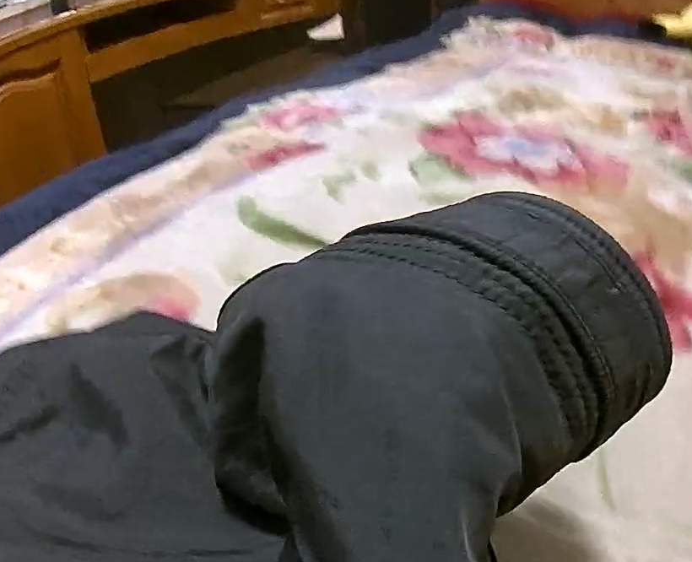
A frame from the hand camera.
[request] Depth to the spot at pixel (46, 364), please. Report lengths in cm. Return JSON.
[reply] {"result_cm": 20.1}
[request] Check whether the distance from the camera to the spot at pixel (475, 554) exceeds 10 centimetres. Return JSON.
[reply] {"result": false}
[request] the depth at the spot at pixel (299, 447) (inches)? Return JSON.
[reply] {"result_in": 3.6}
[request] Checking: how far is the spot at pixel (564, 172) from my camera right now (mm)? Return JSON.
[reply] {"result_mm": 403}
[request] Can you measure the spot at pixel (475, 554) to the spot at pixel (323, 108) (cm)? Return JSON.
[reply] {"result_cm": 60.2}
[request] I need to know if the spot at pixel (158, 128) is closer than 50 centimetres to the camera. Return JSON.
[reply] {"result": false}
